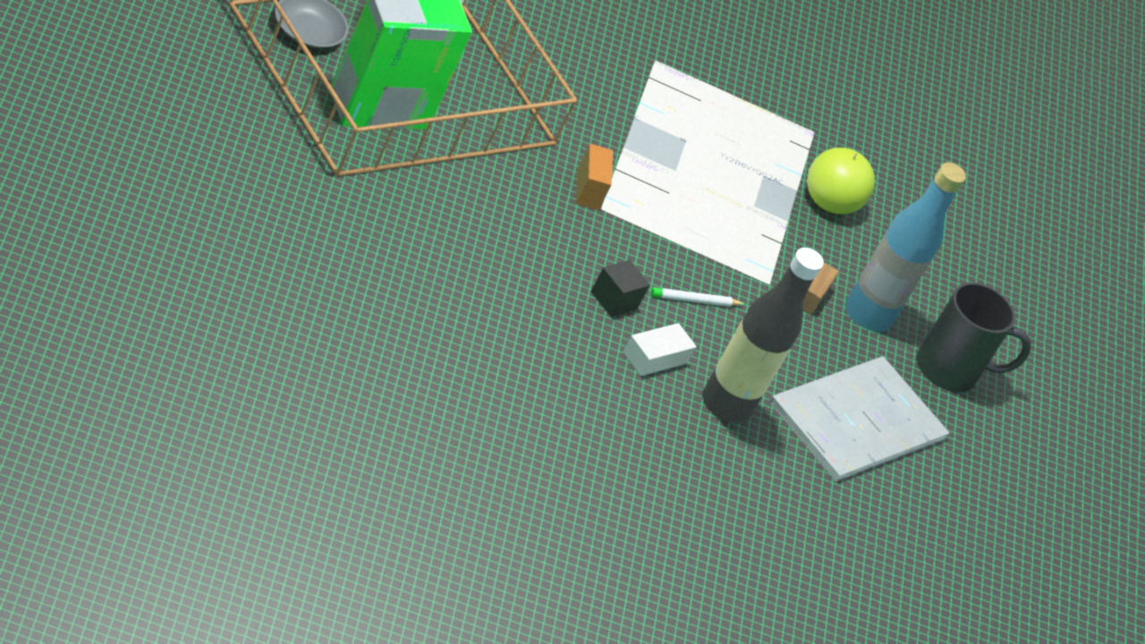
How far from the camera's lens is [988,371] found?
12.888 feet

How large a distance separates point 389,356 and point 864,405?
0.56 m

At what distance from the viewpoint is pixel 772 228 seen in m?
3.97

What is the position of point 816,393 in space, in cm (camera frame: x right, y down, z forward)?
(26.9, 7.9, 378.1)

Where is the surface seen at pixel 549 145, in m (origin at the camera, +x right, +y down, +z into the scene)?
(-0.026, -0.203, 3.924)

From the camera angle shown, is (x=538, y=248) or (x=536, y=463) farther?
(x=538, y=248)

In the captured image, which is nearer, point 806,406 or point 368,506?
point 368,506

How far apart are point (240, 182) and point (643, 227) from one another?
479mm

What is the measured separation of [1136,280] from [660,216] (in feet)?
2.07

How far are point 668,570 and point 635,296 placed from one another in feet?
1.21

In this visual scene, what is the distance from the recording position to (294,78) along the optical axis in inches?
151.62

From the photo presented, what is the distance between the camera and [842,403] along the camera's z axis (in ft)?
12.42

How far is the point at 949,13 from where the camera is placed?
438.8 cm

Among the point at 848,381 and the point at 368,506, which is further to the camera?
the point at 848,381

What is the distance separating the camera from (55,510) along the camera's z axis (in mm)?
3295

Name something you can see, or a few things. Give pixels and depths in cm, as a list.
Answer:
- mug (970, 338): 382.3 cm

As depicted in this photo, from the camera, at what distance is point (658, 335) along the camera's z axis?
3.73 m

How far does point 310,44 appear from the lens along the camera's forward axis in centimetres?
387.3
